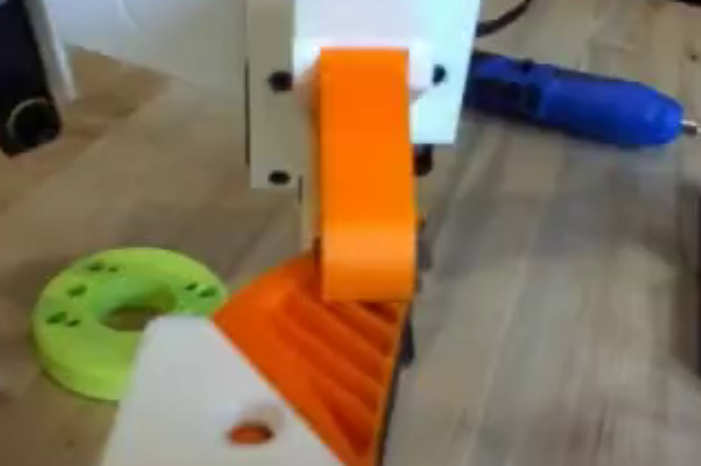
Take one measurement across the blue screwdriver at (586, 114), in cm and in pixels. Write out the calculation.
Real size ≈ 4.6 cm
Endpoints: (582, 138), (595, 76)
Size in pixels = √((595 − 582)² + (138 − 76)²) = 63 px
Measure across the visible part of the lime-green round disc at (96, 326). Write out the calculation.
Real size ≈ 8.6 cm
Endpoints: (46, 373), (177, 254)
Size in pixels = √((177 − 46)² + (373 − 254)²) = 177 px
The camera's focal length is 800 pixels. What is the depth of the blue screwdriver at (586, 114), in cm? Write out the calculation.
Depth = focal length × real size ÷ size in pixels = 800 × 4.6 ÷ 63 = 58.4 cm
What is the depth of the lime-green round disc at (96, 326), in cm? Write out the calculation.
Depth = focal length × real size ÷ size in pixels = 800 × 8.6 ÷ 177 = 38.9 cm
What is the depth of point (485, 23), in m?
0.765
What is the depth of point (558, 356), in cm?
41.8
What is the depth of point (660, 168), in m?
0.592
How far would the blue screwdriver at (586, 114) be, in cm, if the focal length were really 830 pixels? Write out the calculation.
Depth = focal length × real size ÷ size in pixels = 830 × 4.6 ÷ 63 = 60.6 cm
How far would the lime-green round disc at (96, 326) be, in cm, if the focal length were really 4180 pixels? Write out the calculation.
Depth = focal length × real size ÷ size in pixels = 4180 × 8.6 ÷ 177 = 203.1 cm
